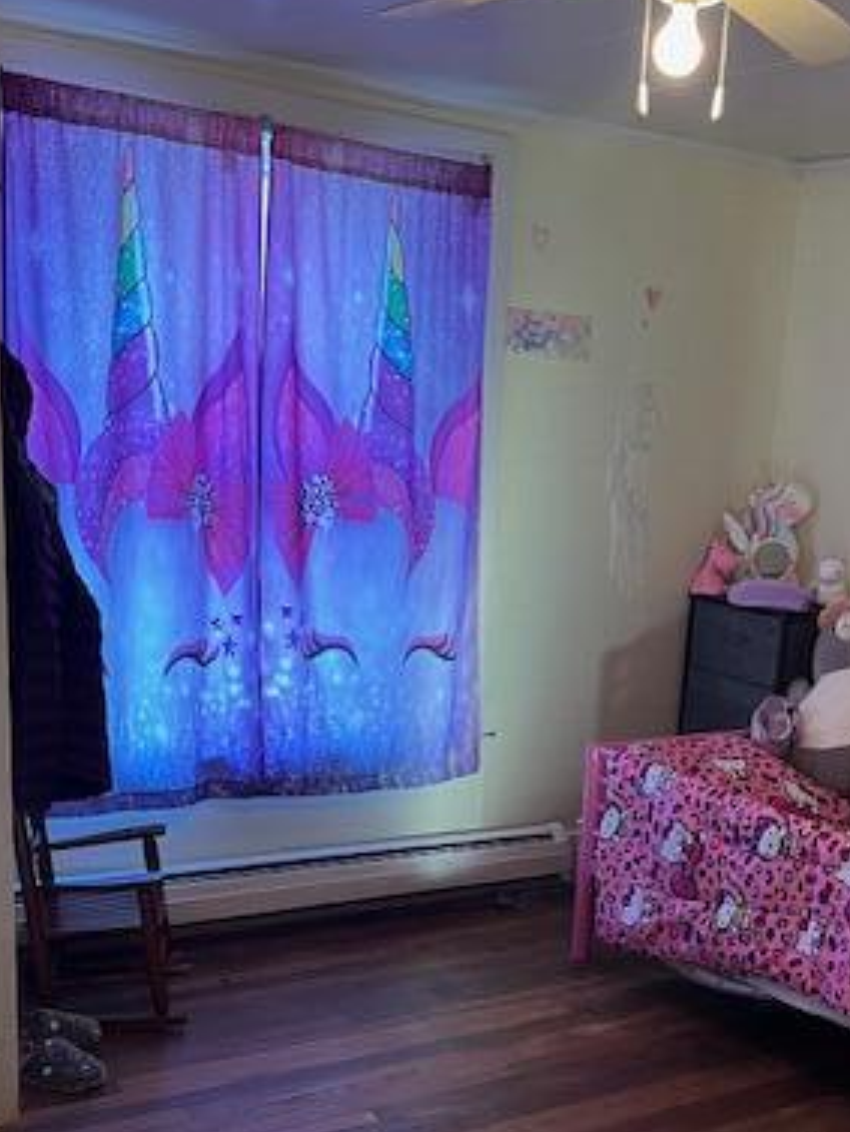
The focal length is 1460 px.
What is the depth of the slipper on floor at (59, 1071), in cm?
320.7
